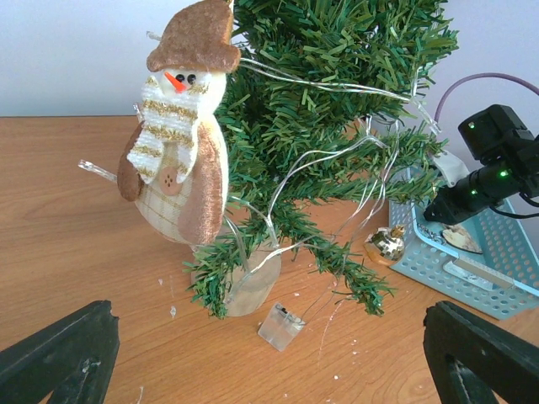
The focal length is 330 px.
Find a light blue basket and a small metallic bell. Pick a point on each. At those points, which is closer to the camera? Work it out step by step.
Light blue basket: at (497, 281), depth ≈ 43.5 cm
Small metallic bell: at (384, 246), depth ≈ 31.3 cm
Compare the depths: 31.3 < 43.5
Closer: small metallic bell
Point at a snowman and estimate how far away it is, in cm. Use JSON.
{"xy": [173, 168], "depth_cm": 16.4}
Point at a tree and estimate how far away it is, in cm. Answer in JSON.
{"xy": [367, 42], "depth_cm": 17.5}
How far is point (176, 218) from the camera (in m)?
0.169
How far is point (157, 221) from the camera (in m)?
0.181
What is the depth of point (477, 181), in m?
0.496
